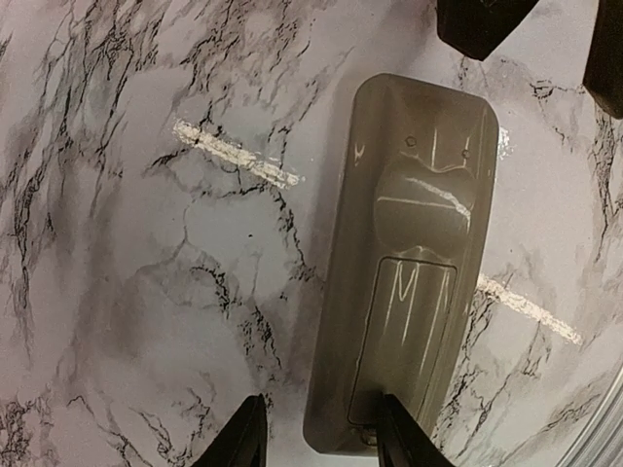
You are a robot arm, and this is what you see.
The distance between the lens and the point at (x=529, y=386) is 11.9 centimeters.
Of the point at (x=361, y=90) and the point at (x=594, y=228), the one sitting further away is the point at (x=594, y=228).
The range from the camera to the point at (x=556, y=331) is 11.6 centimeters.
Measured from the camera, the point at (x=207, y=71) is 10.4 centimeters away.
Seen from the camera, the point at (x=185, y=36) lies at a depth of 10.2 centimeters.
The depth of the point at (x=243, y=185) is 10.9 centimeters.
The estimated distance from the point at (x=556, y=331) to the point at (x=594, y=228) is 5.0 centimeters.
